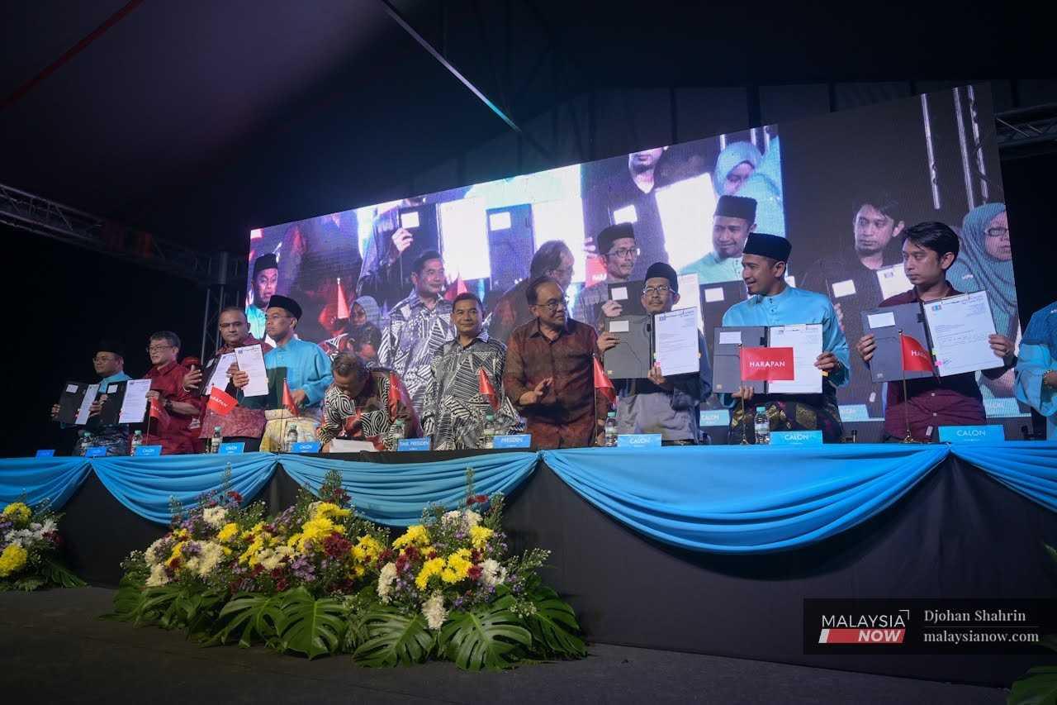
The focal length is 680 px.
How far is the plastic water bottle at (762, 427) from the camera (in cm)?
315.4
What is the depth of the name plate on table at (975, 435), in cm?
251.6
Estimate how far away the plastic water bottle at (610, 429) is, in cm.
348.0
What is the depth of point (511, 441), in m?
3.195
